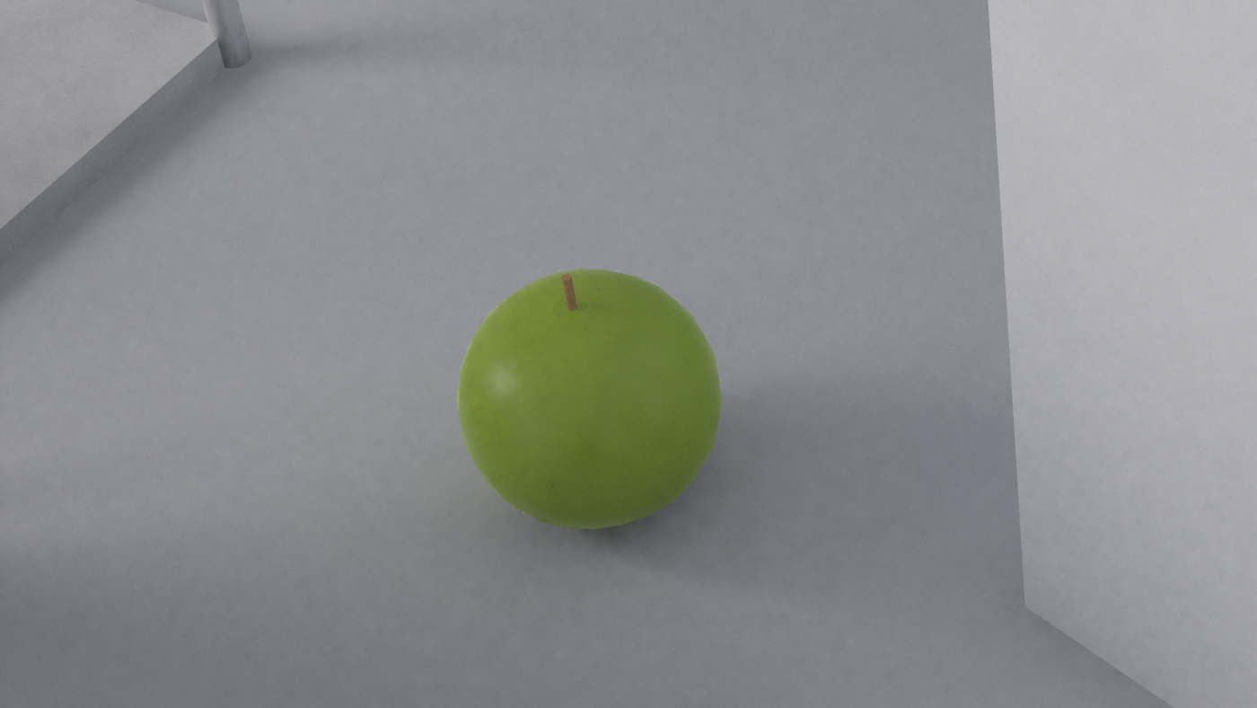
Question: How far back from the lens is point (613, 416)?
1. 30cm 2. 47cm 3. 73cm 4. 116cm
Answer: 3

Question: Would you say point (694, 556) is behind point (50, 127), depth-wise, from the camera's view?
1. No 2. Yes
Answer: 1

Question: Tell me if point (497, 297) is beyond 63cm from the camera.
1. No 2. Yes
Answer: 2

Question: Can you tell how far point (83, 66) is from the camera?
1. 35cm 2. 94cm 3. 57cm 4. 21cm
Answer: 2

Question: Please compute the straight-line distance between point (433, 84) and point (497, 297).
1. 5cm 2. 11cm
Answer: 2

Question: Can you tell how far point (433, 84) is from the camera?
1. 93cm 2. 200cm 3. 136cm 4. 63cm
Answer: 1

